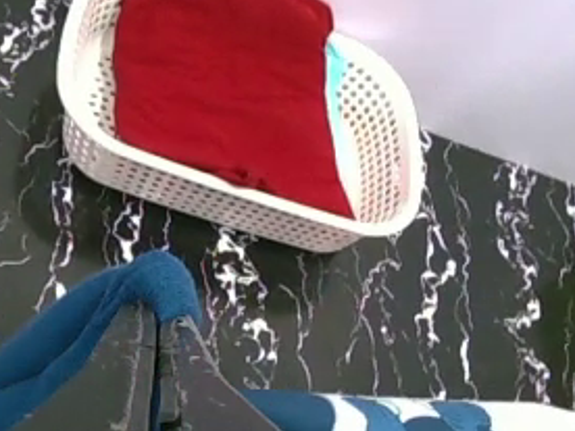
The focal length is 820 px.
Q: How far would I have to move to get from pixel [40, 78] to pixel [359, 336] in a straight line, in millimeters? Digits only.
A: 390
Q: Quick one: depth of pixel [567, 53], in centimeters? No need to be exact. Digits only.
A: 89
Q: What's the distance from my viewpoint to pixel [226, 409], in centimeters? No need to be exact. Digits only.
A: 10
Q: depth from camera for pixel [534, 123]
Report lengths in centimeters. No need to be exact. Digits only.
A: 98
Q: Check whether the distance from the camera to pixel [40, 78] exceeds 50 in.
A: Nope
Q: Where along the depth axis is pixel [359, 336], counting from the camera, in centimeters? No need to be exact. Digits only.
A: 78
